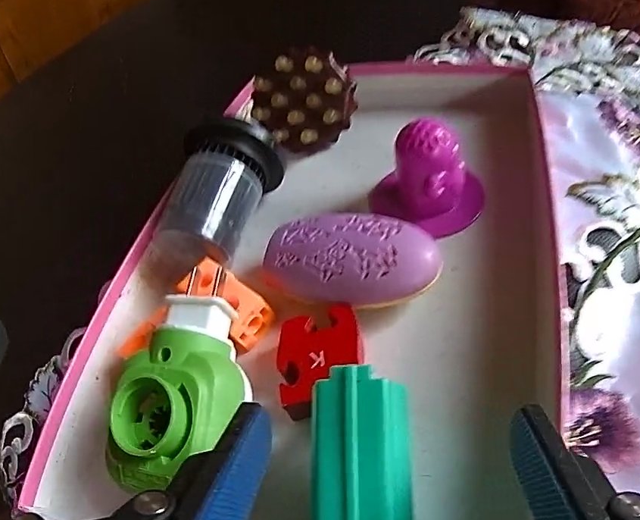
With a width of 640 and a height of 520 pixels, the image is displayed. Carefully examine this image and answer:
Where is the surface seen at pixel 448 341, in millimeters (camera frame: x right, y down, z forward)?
(51, 32, 178)

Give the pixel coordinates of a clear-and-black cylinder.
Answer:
[223, 205]

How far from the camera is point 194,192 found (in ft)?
0.703

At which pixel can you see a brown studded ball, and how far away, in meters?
(302, 103), 0.259 meters

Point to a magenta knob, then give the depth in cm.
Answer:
(427, 171), 20.4 cm

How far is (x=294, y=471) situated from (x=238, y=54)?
38.7 centimetres

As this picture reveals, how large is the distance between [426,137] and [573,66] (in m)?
0.191

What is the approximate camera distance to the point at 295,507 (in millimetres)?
150

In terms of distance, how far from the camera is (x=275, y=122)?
266mm

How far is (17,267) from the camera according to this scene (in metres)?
0.293

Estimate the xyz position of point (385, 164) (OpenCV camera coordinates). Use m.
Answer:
(0.036, -0.054, 0.257)

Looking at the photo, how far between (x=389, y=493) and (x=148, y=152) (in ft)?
1.003

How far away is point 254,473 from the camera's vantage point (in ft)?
0.339

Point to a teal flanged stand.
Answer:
(363, 455)

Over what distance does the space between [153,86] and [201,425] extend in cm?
38.5

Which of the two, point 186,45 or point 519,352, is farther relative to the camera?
point 186,45

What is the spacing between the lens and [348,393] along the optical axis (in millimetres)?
124

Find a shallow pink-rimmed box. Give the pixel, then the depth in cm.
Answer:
(548,228), 17.3 cm

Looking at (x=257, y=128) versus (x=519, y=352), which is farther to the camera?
(x=257, y=128)

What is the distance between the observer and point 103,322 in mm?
197

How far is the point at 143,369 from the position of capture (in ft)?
0.500

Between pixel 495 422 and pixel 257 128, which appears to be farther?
pixel 257 128
